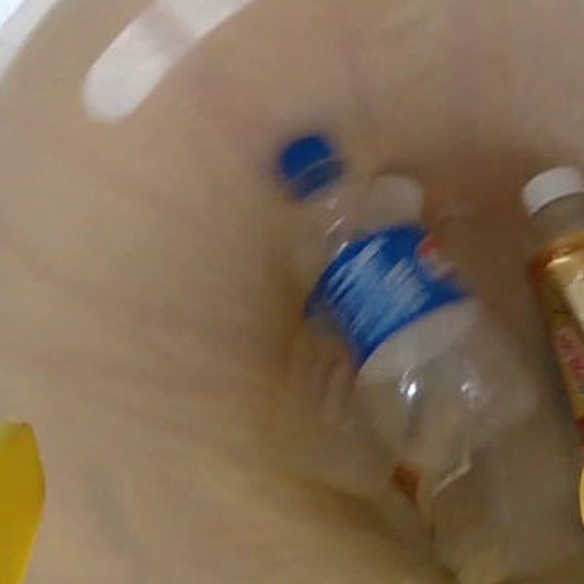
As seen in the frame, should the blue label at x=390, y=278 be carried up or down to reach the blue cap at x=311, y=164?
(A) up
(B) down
A
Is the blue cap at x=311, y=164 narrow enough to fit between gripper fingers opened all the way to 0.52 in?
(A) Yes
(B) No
B
